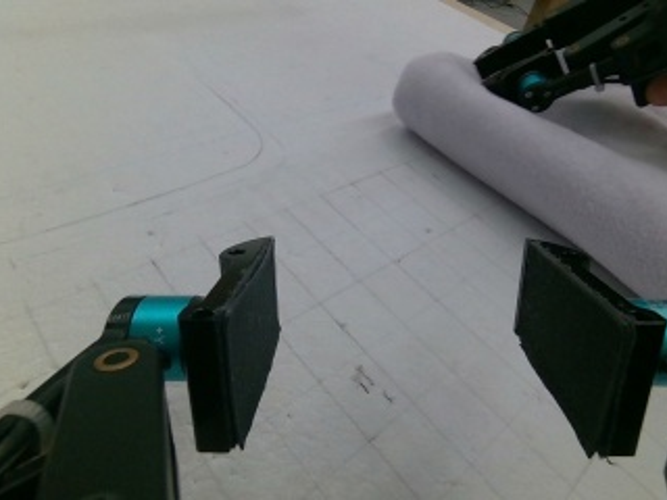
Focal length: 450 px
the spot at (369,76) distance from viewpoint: 0.311 m
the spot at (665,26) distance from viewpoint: 0.185 m
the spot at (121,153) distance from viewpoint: 0.206 m
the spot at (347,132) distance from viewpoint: 0.253 m
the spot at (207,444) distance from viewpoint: 0.074 m
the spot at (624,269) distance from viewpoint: 0.186 m
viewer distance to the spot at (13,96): 0.221 m
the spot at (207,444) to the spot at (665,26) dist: 0.235 m
